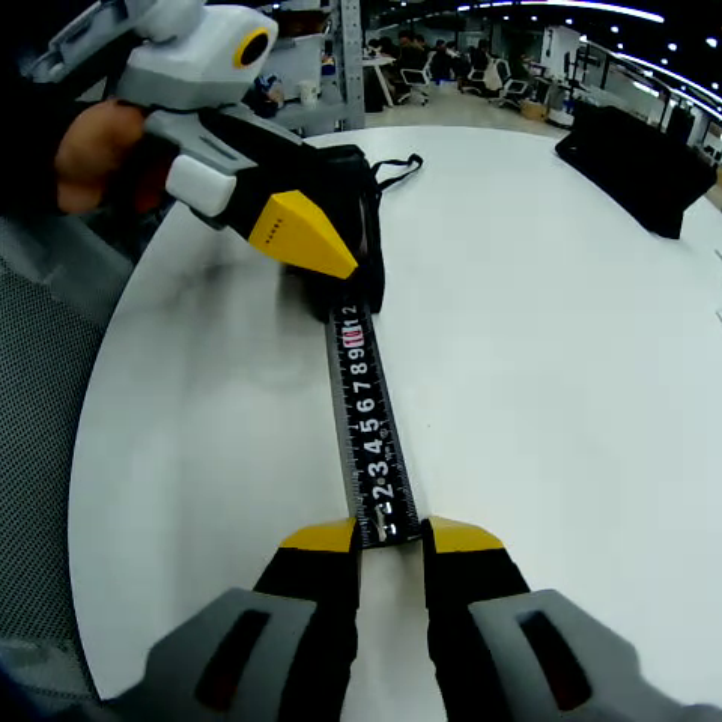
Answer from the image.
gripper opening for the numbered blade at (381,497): 2.4 cm
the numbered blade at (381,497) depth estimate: 11.7 cm
